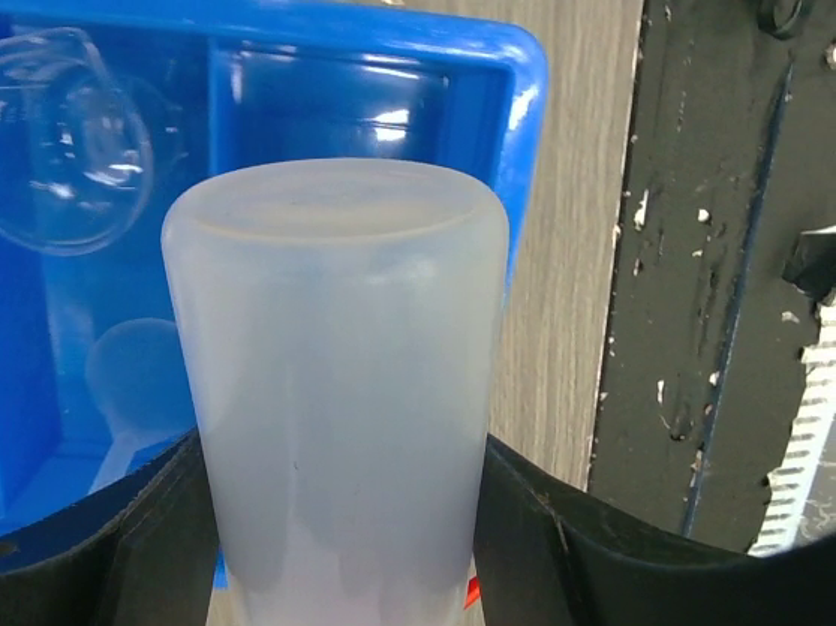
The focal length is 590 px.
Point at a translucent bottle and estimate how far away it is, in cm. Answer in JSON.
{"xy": [337, 283], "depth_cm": 8.3}
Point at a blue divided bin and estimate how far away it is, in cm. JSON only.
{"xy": [271, 81], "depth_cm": 22.3}
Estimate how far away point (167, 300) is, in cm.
25.9
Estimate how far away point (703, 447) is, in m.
0.314
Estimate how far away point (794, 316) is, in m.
0.279
